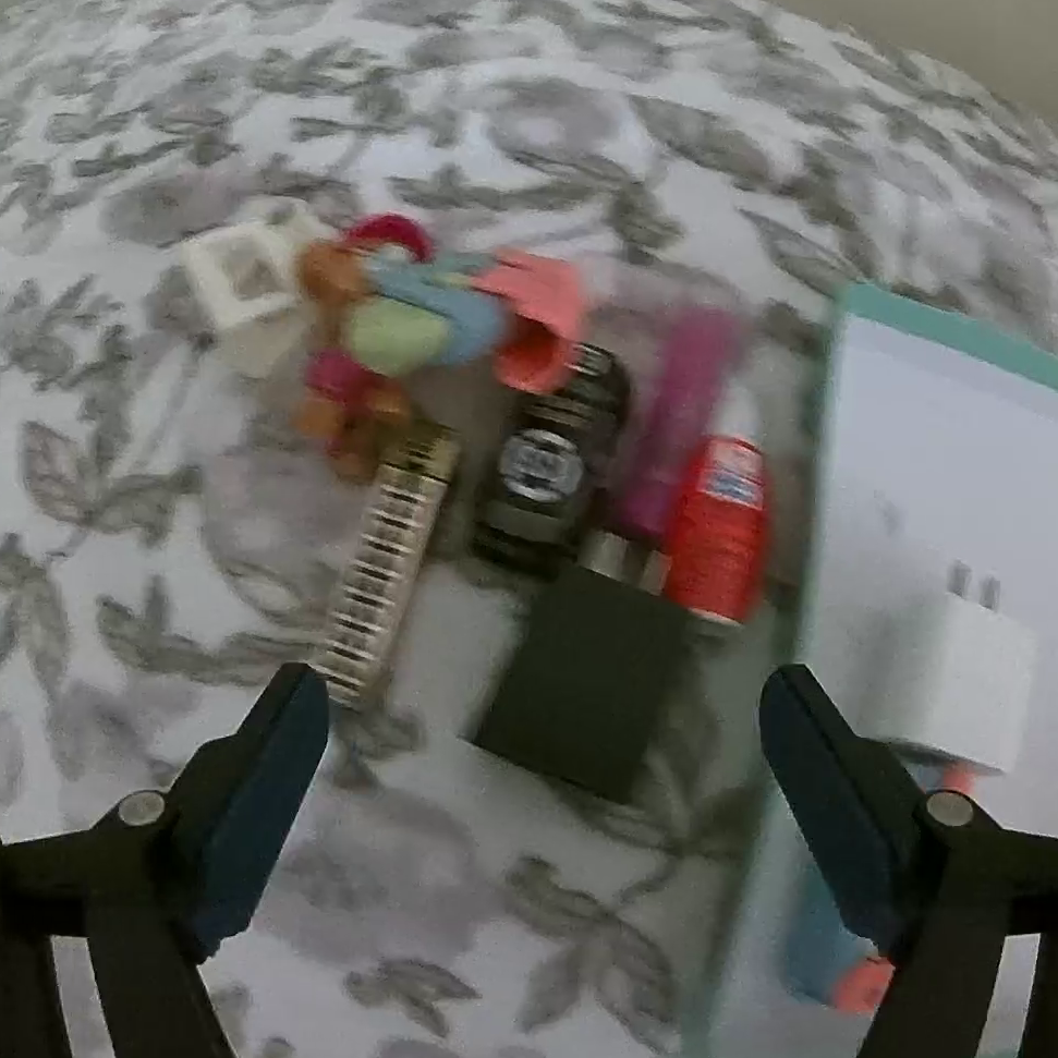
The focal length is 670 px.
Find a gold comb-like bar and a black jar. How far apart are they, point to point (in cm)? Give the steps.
Gold comb-like bar: at (391, 578), depth ≈ 17.0 cm
Black jar: at (549, 469), depth ≈ 17.3 cm
Gap across the image ≈ 5.0 cm
Depth gap = 17.3 - 17.0 = 0.3 cm
Straight-line distance = √(gap across the image² + depth gap²) = √(5.0² + 0.3²) = 5.0 cm
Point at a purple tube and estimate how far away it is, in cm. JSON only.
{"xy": [675, 425], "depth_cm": 19.3}
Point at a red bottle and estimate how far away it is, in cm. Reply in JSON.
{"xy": [724, 529], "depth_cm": 17.5}
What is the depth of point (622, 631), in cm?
15.8
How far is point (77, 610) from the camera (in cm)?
18.3
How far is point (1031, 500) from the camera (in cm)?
19.3
